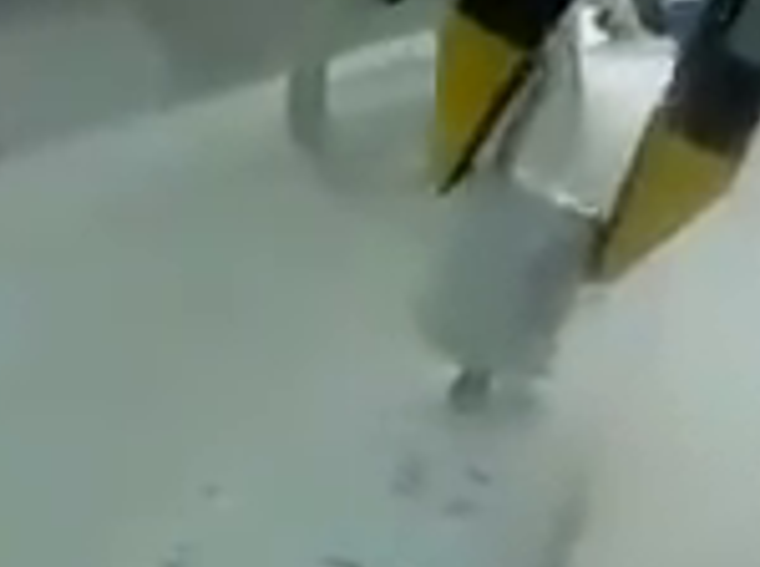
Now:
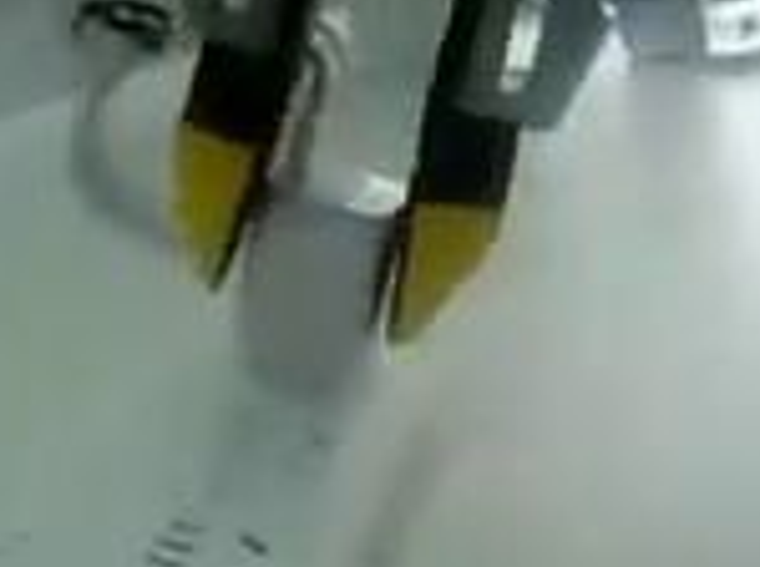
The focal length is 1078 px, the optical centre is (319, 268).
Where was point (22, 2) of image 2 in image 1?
[116, 19]
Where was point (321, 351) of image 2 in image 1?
moved
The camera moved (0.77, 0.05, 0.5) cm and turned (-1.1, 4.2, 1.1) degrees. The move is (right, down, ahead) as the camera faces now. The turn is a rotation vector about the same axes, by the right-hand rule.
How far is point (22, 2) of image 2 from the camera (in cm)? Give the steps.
In image 1: (116, 19)
Lens distortion: too large to triangulate
Depth ≈ 159.1 cm
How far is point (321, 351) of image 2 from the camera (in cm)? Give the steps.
In image 1: it moved, so can't triangulate
Depth ≈ 28.1 cm
